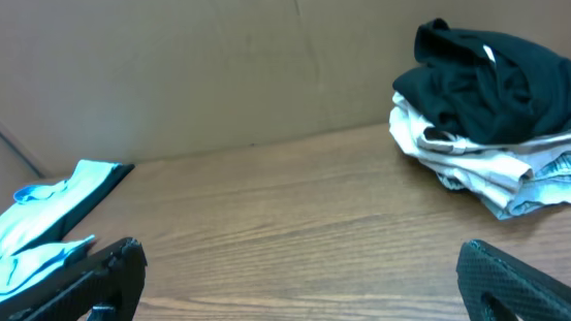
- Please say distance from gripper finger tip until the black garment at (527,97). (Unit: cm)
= 38.4
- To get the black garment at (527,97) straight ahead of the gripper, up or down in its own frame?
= down
